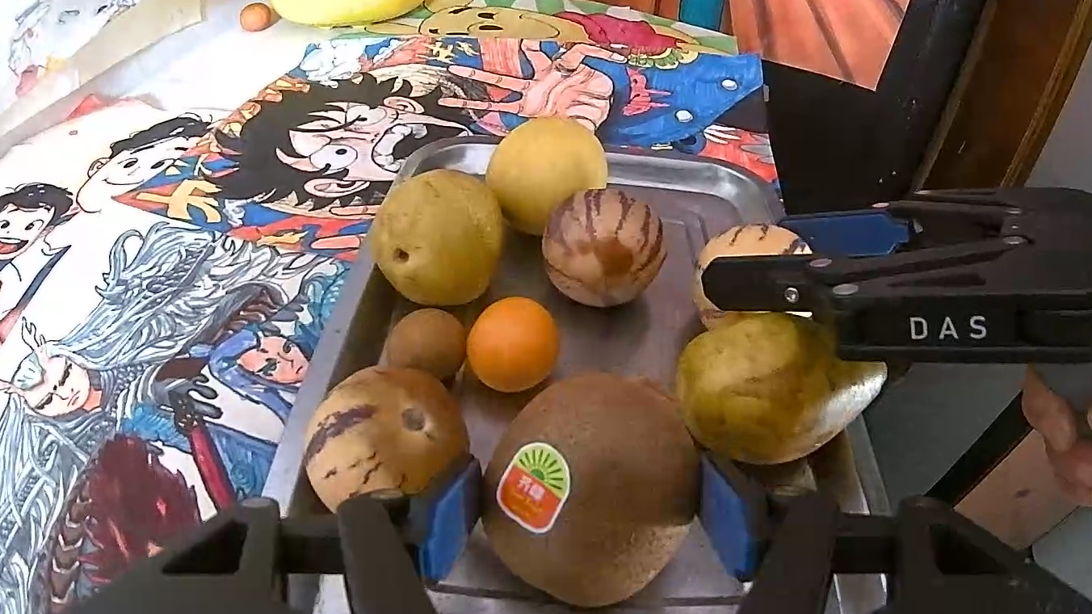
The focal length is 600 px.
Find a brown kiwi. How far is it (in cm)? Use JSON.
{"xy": [620, 440], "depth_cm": 13.3}
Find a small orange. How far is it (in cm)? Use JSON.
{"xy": [512, 346], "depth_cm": 20.5}
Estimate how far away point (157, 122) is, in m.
0.34
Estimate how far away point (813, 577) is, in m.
0.07
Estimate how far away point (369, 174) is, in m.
0.32
